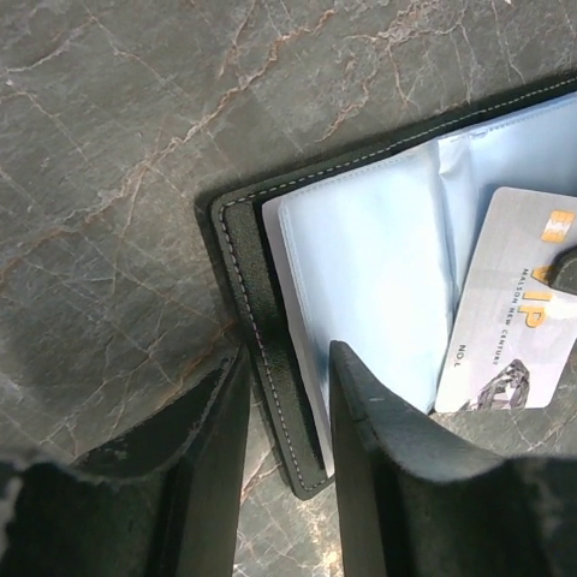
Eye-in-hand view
Is the card holder seen at (463, 153) on the gripper's right or left side?
right

What is the projected distance from the fingertips to the whitish VIP card along the approach direction? Use inches.
1.2 in

How far in front of the tool tip does the card holder seen at (463, 153) sit along the tool axis, ignoring sideways offset? Use inches.
2.2 in

Does the extended centerline of the gripper come within 2 in of the whitish VIP card? True or false?
false

